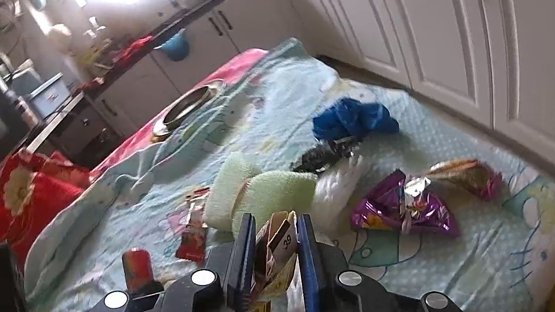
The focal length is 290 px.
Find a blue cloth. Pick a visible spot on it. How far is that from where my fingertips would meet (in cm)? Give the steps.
Where the fingertips would meet: pixel (278, 232), depth ≈ 12.9 cm
Blue cloth: pixel (352, 120), depth ≈ 28.2 cm
Ahead = object depth − fingertip depth = 28.2 − 12.9 = 15.3 cm
Right of the fingertips ≈ 7.7 cm
Down from the fingertips ≈ -7.0 cm
Straight-line distance = √(ahead² + right² + down²) = √(15.3² + 7.7² + (-7.0)²) = 18.5 cm
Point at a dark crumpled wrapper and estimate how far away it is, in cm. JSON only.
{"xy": [324, 153], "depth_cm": 23.6}
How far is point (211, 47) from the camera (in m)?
1.48
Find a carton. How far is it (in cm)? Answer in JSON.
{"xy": [273, 257], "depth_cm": 10.3}
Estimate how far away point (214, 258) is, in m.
0.09
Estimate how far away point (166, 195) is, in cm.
39.3
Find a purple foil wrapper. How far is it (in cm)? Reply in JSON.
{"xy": [404, 213], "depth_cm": 18.6}
